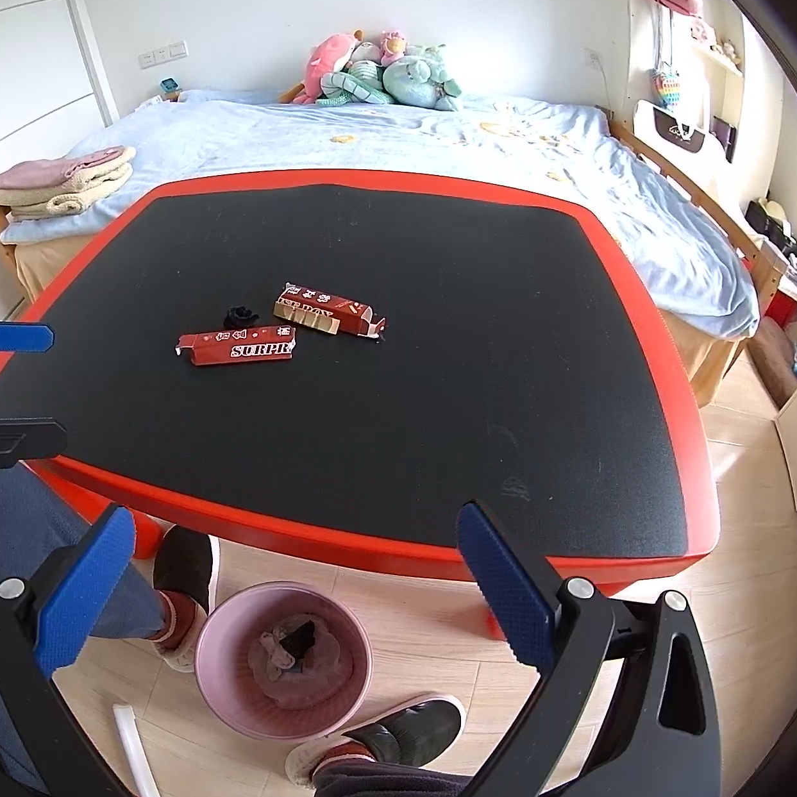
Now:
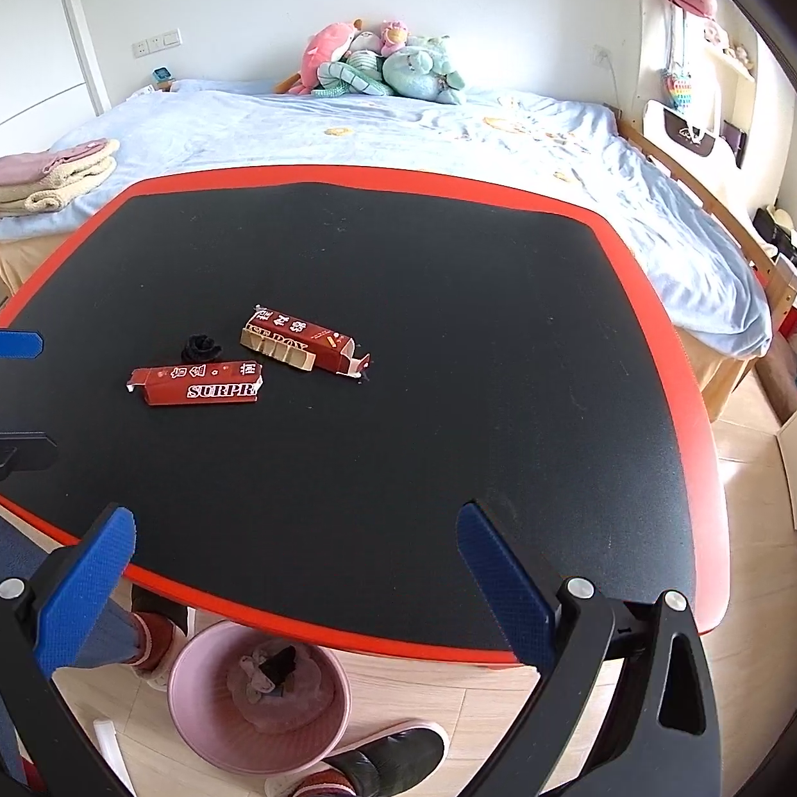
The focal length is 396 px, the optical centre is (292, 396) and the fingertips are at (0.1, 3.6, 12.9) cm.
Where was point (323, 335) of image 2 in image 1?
[345, 304]
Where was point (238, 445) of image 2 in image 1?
[277, 393]
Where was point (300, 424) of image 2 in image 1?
[329, 375]
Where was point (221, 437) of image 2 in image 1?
[262, 388]
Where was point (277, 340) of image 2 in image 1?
[306, 310]
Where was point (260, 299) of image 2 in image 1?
[289, 278]
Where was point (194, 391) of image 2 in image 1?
[237, 351]
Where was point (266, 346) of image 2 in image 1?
[297, 315]
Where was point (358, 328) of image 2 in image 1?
[373, 301]
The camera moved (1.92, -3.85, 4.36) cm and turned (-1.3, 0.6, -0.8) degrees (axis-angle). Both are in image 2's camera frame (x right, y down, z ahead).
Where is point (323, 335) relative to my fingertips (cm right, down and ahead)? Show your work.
In image 1: (345, 304)
Lens distortion: small
Without the rotation = (345, 304) rotated by (1.3, -0.6, 0.8) degrees = (342, 295)
Shift in y = 295 - 335 = -40 px
Pixels from centre = 295 - 396 = -101 px
Depth = (focal length × move down - pixels from centre × move ahead) / shift = (396 × (-3.85) - (-101) × 4.36) / (-40) = (-1524.6 - (-440.36)) / (-40) = -1084.24 / (-40) = 27.1 cm
Right of the camera = (x - centre x) × depth / focal length = (323 - 292) × 27.1 / 396 = 2.1 cm
Down from the camera = (y - centre y) × depth / focal length = (335 - 396) × 27.1 / 396 = -4.2 cm
From the fingertips = (right, down, depth) - fingertips = (2.1, -4.2, 27.1) - (0.1, 3.6, 12.9) = (2.0, -7.8, 14.2) cm
Would closing now pinch that exact spot? no
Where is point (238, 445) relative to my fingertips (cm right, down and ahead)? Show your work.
In image 1: (277, 393)
Lens distortion: small
Without the rotation = (277, 393) rotated by (1.3, -0.6, 0.8) degrees = (273, 384)
Shift in y = 384 - 445 = -61 px
Pixels from centre = 384 - 396 = -12 px
Depth = (focal length × move down - pixels from centre × move ahead) / shift = (396 × (-3.85) - (-12) × 4.36) / (-61) = (-1524.6 - (-52.32)) / (-61) = -1472.28 / (-61) = 24.1 cm
Right of the camera = (x - centre x) × depth / focal length = (238 - 292) × 24.1 / 396 = -3.3 cm
Down from the camera = (y - centre y) × depth / focal length = (445 - 396) × 24.1 / 396 = 3.0 cm
From the fingertips = (right, down, depth) - fingertips = (-3.3, 3.0, 24.1) - (0.1, 3.6, 12.9) = (-3.4, -0.6, 11.2) cm
Would closing now pinch that exact spot? no
